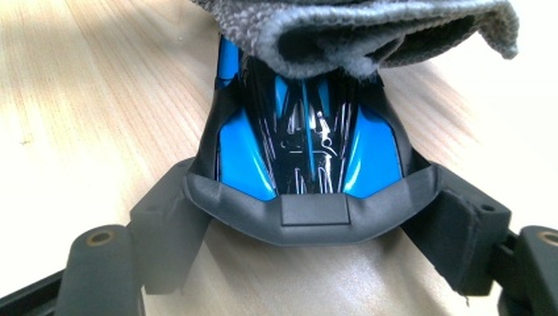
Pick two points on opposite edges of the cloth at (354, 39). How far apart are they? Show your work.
True size ≈ 9.2 cm
Opposite edges: (230, 39), (516, 39)
Size in the image = 516 - 230 = 286 px
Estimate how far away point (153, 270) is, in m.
0.07
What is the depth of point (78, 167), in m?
0.12
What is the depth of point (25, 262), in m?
0.10
